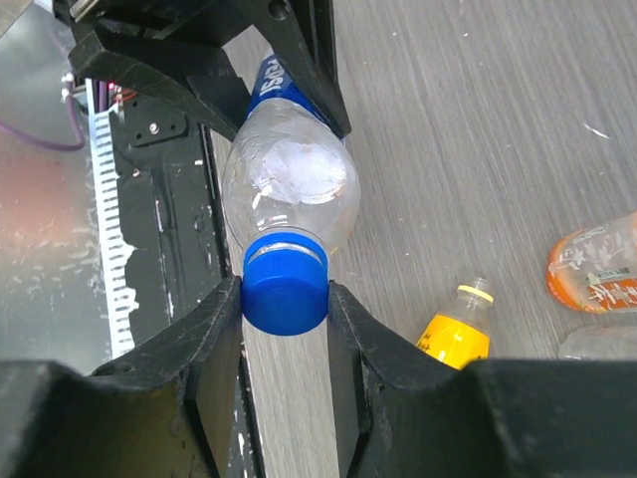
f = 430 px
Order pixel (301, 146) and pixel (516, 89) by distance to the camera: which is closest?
Pixel (301, 146)

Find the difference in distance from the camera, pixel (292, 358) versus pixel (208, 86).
18.8cm

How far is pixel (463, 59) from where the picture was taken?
45.0cm

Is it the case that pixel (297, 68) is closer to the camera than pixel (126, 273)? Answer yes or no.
Yes

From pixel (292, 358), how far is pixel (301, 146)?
28.0cm

